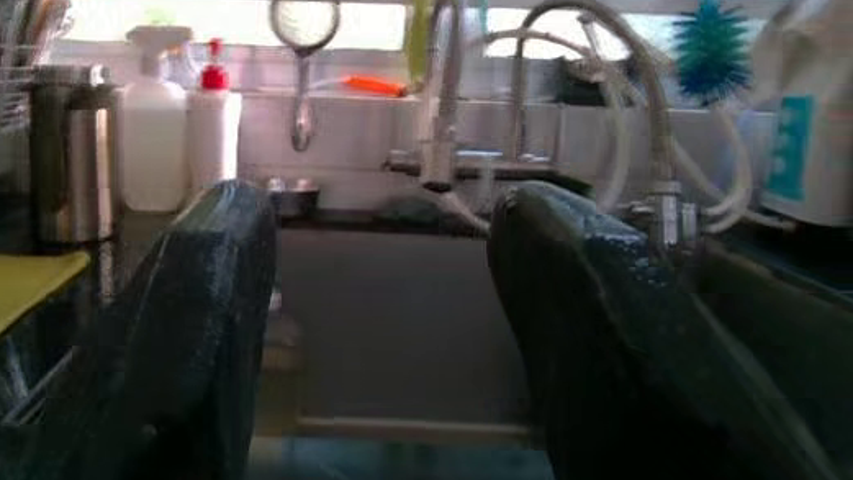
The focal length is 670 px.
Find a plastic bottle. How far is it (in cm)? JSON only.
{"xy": [154, 161], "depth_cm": 69.9}
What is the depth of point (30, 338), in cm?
41.2
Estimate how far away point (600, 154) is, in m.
0.739
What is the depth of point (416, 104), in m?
0.707
